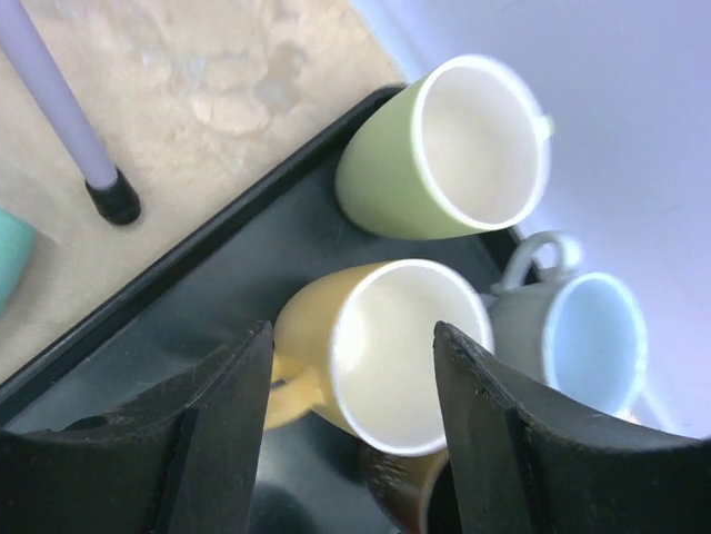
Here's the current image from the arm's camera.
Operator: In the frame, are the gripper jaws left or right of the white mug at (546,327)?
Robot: left
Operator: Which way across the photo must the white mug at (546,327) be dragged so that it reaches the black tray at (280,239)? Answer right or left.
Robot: left
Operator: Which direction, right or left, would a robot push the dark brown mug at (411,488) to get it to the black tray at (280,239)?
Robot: left
